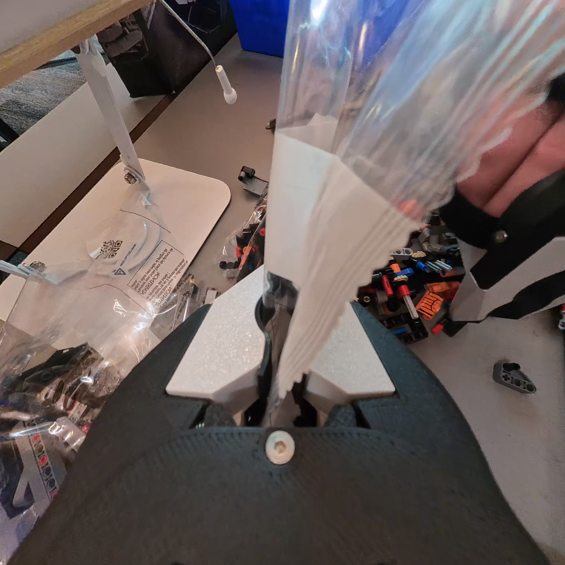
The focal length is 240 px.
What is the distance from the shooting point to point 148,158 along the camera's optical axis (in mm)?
311

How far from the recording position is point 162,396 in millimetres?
62

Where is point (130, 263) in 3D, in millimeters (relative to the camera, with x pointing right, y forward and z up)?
(-151, 236, 18)

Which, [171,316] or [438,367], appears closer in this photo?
[438,367]

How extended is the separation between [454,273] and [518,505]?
158 mm

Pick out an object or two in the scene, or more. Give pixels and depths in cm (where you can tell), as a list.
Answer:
- blue bin (259, 24): 36.9 cm
- upright clear plastic bag (351, 147)

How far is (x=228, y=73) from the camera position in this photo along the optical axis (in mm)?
386

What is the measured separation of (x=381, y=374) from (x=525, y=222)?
0.293ft

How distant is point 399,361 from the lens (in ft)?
0.235

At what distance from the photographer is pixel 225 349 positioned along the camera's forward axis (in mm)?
75

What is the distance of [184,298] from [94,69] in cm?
17.4

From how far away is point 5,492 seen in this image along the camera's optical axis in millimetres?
158

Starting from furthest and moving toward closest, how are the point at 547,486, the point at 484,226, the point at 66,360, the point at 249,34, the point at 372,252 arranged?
the point at 249,34 → the point at 66,360 → the point at 547,486 → the point at 484,226 → the point at 372,252

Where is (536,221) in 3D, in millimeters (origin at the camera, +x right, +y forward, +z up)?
(98, 91, 23)

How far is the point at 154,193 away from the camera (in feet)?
0.917

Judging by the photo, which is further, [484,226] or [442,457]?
[484,226]

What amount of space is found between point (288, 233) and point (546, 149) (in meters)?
0.119

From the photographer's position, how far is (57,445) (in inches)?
6.62
